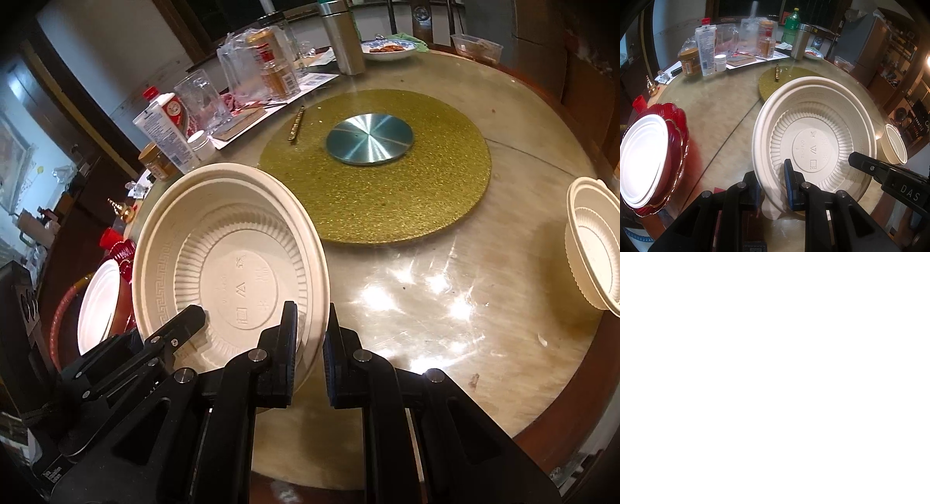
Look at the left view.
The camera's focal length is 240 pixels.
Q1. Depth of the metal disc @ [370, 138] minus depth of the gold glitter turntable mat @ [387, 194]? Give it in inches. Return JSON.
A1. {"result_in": 1.7}

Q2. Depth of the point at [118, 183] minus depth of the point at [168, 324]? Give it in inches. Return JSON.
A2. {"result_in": 39.5}

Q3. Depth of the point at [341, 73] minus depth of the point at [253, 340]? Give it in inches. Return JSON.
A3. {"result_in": 10.7}

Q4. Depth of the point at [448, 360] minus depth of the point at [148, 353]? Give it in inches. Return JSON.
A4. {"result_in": 2.4}

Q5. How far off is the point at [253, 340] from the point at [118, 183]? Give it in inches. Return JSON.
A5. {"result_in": 63.7}

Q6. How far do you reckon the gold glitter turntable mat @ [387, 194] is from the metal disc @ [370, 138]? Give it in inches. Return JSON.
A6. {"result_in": 3.9}

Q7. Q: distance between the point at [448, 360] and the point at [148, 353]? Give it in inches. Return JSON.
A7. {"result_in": 8.7}

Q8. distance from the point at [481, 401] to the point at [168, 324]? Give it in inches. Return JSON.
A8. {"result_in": 10.0}

